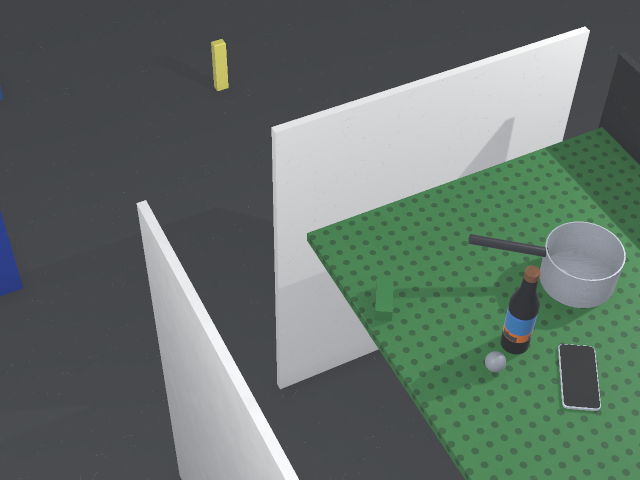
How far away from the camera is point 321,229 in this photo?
2.458m

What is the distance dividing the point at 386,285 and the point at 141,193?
156.9 centimetres

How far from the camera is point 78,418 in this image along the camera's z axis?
10.037 ft

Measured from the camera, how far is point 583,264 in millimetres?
2395

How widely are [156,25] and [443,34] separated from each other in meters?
1.146

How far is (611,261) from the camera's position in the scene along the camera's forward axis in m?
2.369

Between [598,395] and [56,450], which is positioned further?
[56,450]

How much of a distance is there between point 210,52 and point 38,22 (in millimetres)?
720

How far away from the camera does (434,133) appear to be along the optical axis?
2651 millimetres

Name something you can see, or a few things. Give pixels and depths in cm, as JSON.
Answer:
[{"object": "block", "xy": [384, 299], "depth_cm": 228.3}, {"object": "bottle", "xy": [521, 314], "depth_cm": 213.4}]

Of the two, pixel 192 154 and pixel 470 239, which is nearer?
pixel 470 239

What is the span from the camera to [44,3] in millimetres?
4376

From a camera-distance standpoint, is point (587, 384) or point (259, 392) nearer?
point (587, 384)

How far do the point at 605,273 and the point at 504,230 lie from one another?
0.806 feet

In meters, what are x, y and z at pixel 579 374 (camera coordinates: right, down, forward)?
(0.529, 0.274, 2.190)

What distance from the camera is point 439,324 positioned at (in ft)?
7.480

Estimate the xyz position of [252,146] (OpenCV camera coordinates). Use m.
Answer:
(-0.241, -0.333, 3.828)

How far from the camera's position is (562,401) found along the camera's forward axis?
214.8cm
